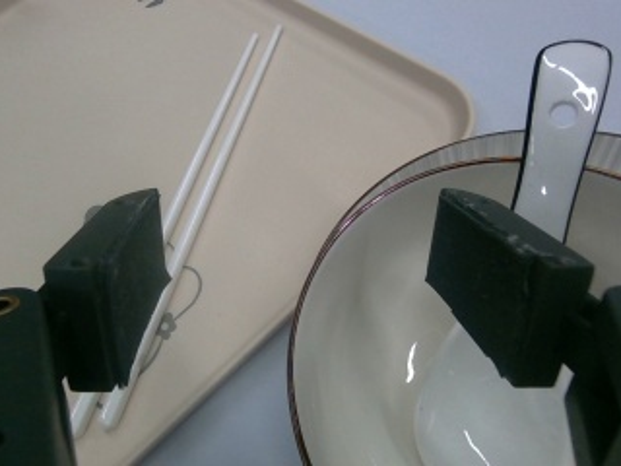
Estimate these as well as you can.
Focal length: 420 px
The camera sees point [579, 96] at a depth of 4.5 inches.
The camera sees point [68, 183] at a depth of 9.4 inches.
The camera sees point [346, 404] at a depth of 4.9 inches.
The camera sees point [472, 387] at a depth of 5.2 inches.
